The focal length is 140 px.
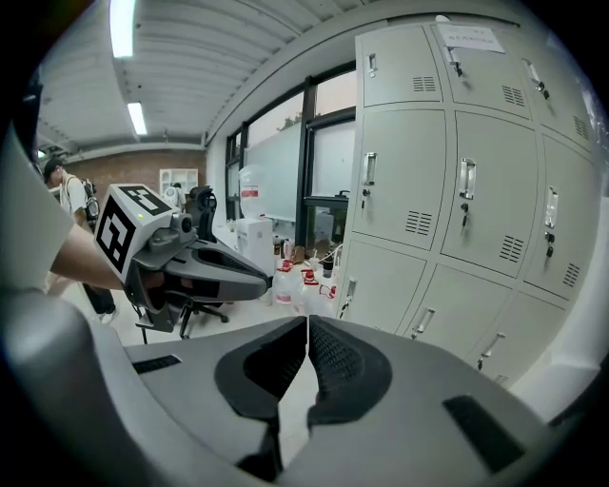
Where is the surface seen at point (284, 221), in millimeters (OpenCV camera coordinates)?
(-311, -345, 2048)

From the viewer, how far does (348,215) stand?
1.683ft

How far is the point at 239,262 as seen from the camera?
0.166 metres

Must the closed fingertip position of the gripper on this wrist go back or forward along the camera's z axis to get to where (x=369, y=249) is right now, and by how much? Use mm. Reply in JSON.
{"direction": "forward", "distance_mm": 375}

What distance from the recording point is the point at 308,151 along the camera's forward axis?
143.1cm

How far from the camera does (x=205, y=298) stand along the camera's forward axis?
0.120 meters

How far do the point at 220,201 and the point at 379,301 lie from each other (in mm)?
3973

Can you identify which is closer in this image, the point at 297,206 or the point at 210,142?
the point at 297,206

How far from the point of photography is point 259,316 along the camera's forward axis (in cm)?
129.1

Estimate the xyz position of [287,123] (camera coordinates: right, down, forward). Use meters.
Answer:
(-0.255, -1.658, 1.614)

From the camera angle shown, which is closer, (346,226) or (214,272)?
(214,272)

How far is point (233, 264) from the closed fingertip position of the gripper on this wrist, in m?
0.106

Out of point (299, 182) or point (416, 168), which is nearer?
point (416, 168)

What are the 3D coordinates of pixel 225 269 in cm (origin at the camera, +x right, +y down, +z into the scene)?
(-8.4, 2.5, 13.7)

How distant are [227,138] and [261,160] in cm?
189.5

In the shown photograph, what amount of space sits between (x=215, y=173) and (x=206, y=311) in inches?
129.21

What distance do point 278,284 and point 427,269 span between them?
1.167m

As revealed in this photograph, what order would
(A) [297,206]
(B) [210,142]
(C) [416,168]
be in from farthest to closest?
(B) [210,142] > (A) [297,206] > (C) [416,168]

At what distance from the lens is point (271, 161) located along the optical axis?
1.957 meters

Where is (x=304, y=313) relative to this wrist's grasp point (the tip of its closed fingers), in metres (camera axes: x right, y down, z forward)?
(-0.014, 0.496, 0.991)

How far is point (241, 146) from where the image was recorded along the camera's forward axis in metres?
2.412

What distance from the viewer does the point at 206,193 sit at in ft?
3.157

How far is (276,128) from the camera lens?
177.7 cm

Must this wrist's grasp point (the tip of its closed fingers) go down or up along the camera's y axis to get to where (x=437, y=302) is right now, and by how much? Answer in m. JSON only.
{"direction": "down", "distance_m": 0.128}

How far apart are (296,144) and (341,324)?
77.90 inches

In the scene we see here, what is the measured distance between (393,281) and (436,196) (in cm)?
29.5

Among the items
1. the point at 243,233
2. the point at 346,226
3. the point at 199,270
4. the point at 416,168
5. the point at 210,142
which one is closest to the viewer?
the point at 199,270
